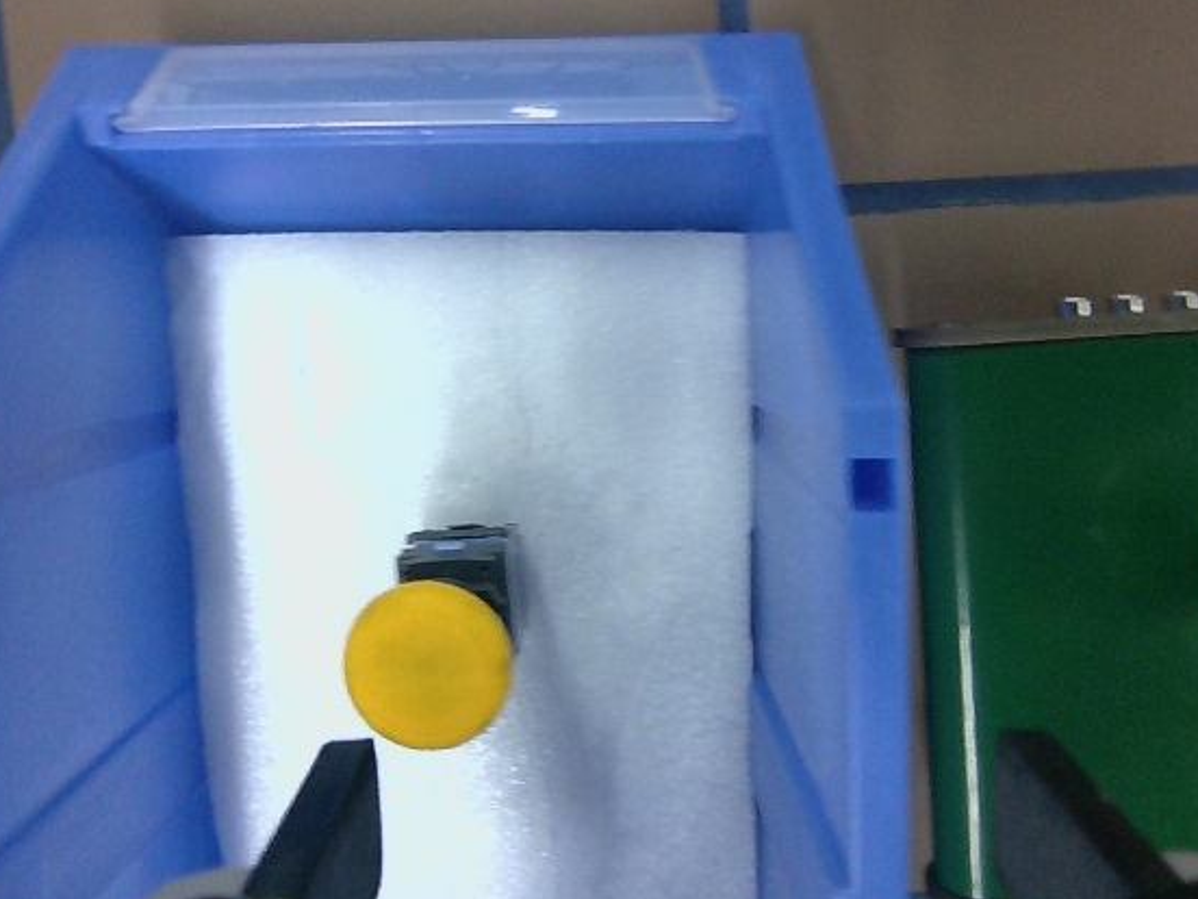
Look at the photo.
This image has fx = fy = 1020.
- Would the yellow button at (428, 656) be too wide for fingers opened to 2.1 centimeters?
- Yes.
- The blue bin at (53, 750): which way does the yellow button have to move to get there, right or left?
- Left.
